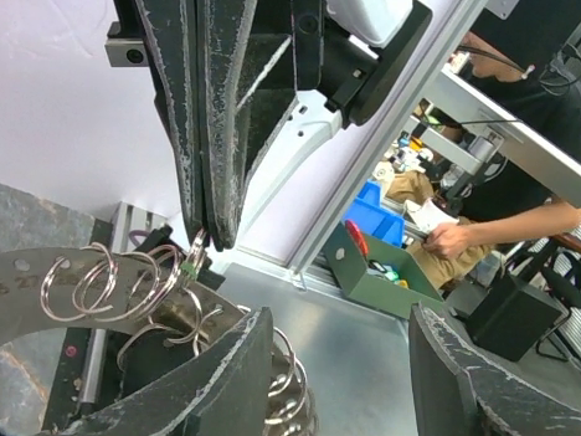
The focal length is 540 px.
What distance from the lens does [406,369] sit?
0.845 meters

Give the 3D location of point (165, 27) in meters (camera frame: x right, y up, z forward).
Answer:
(-0.033, 0.050, 0.149)

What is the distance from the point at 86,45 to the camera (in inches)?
27.84

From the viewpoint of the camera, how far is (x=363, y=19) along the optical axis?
17.26 inches

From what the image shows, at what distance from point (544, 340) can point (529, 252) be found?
2.457ft

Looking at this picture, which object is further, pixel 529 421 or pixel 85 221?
pixel 85 221

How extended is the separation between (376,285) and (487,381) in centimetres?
85.8

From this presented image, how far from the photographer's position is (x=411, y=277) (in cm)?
107.7

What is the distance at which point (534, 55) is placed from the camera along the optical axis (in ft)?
2.873

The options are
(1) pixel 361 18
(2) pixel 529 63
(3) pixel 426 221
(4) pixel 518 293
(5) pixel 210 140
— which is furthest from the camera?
(4) pixel 518 293

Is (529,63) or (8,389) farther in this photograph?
(529,63)

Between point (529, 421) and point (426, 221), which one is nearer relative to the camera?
point (529, 421)

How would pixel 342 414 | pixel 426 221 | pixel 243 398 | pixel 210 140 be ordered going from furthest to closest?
pixel 426 221, pixel 342 414, pixel 210 140, pixel 243 398

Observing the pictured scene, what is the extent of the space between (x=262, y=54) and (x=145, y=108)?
2.014 feet

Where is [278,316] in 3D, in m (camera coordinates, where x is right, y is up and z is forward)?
(-0.016, -0.144, 0.786)

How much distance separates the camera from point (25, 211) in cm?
69.6

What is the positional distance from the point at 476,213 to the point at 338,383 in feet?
3.141

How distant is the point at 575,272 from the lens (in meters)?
3.813

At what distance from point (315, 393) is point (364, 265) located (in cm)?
29.6

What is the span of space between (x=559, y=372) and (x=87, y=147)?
3.650 meters

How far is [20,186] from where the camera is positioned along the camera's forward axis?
0.786 m

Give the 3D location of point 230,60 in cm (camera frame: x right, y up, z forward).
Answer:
(-1.6, 4.2, 14.9)

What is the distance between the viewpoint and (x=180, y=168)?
15.0 centimetres
